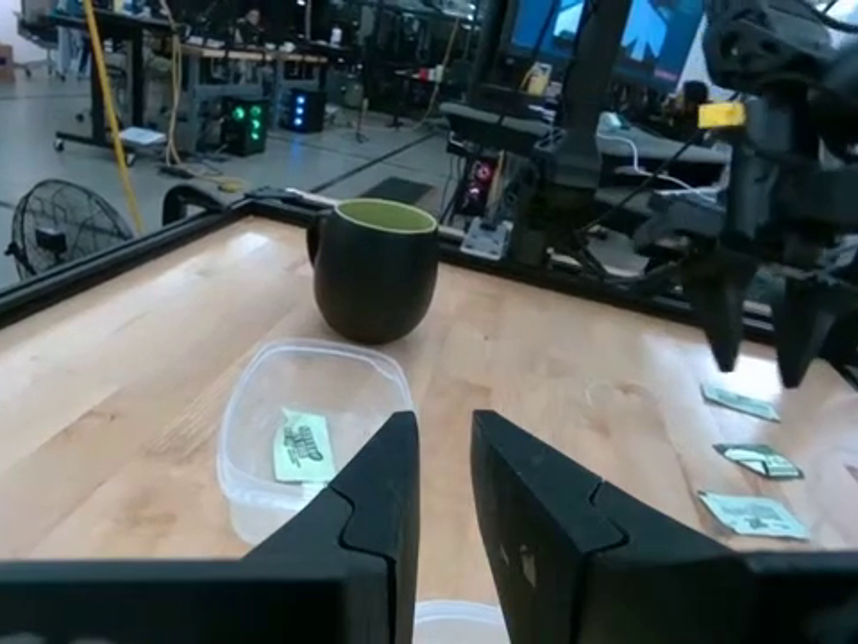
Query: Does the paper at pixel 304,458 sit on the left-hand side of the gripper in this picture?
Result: yes
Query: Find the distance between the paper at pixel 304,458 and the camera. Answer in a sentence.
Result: Looking through the camera, the paper at pixel 304,458 is about 342mm away.
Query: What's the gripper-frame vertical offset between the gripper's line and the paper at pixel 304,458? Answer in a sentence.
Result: In the gripper's frame, the paper at pixel 304,458 sits relative to its pointing line, up or down, at 134mm down.
